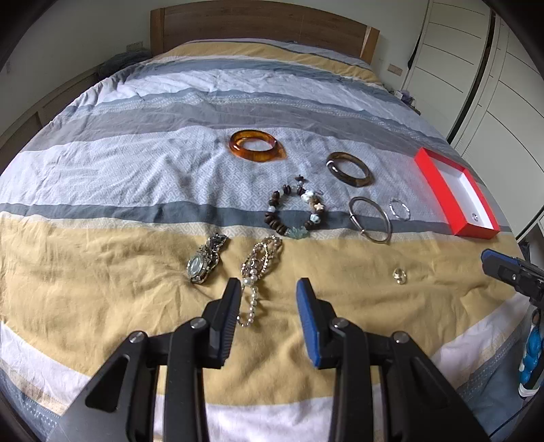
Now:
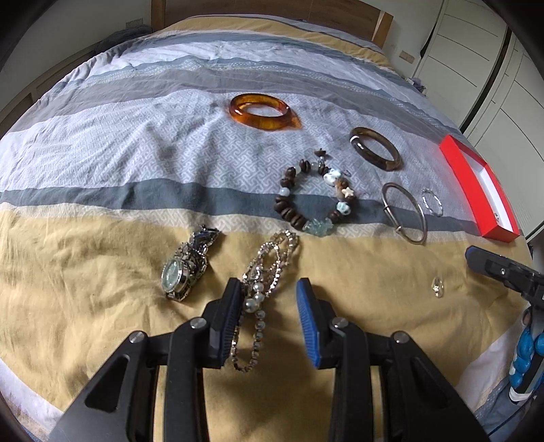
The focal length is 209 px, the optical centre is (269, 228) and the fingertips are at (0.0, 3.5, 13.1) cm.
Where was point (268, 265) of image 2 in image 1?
[260, 257]
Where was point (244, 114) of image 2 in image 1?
[241, 150]
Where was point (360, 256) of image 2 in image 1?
[326, 251]
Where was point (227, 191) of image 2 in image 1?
[231, 209]
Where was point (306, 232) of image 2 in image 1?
[286, 236]
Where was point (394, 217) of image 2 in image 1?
[358, 223]
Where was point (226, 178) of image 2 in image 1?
[230, 201]
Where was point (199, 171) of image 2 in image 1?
[210, 196]
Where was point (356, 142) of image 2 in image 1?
[331, 166]
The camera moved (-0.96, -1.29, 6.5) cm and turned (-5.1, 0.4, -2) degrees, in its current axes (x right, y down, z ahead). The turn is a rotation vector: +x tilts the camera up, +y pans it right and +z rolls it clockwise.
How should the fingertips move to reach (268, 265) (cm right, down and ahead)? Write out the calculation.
In image 1: (260, 257)
Lens distortion: small
Corrected for the turn = (260, 257) rotated by (5.1, -0.4, 2) degrees = (258, 238)
Disparity in y = 238 − 265 = -27 px
Pixels from centre = 238 − 228 = 10 px
Depth = (focal length × move down − pixels from centre × move ahead) ÷ disparity = (209 × (-1.29) − 10 × 6.5) ÷ (-27) = (-269.61 − 65) ÷ (-27) = -334.61 ÷ (-27) = 12.4 cm
Right of the camera = (x − centre x) × depth ÷ focal length = (268 − 269) × 12.4 ÷ 209 = -0.1 cm
Down from the camera = (y − centre y) × depth ÷ focal length = (265 − 228) × 12.4 ÷ 209 = 2.2 cm
Offset = (right, down, depth) − fingertips = (-0.1, 2.2, 12.4) − (0.0, 3.5, 13.1) = (-0.1, -1.3, -0.7) cm
Between the fingers? maybe
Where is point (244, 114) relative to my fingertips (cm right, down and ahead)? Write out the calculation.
In image 1: (241, 150)
Lens distortion: too large to triangulate
Depth ≈ 19.9 cm
Right of the camera ≈ -2.6 cm
Down from the camera ≈ -12.2 cm
Offset = (right, down, depth) − fingertips = (-2.6, -12.2, 19.9) − (0.0, 3.5, 13.1) = (-2.6, -15.7, 6.8) cm
Between the fingers? no
